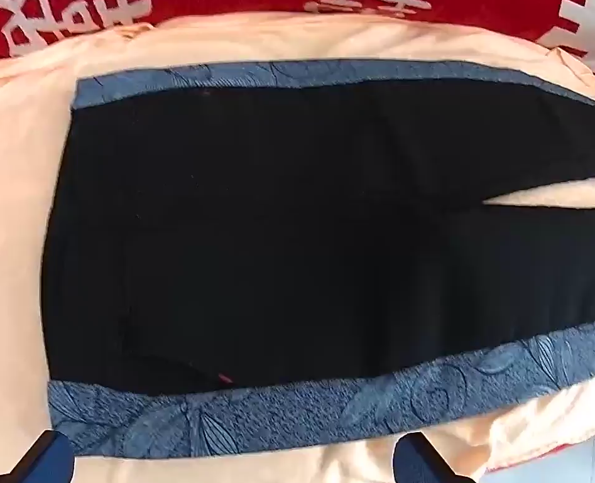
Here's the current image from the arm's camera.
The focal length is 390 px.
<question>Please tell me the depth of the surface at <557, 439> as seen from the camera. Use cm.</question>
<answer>I'd estimate 28.6 centimeters.</answer>
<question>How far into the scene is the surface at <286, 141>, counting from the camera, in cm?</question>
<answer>About 34.5 centimeters.</answer>
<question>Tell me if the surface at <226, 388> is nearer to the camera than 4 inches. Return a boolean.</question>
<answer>False</answer>
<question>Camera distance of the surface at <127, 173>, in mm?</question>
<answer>It's about 308 millimeters away.</answer>
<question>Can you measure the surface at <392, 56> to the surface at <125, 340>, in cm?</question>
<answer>I get 42.5 centimeters.</answer>
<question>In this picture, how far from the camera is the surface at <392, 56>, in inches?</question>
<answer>Its depth is about 17.0 inches.</answer>
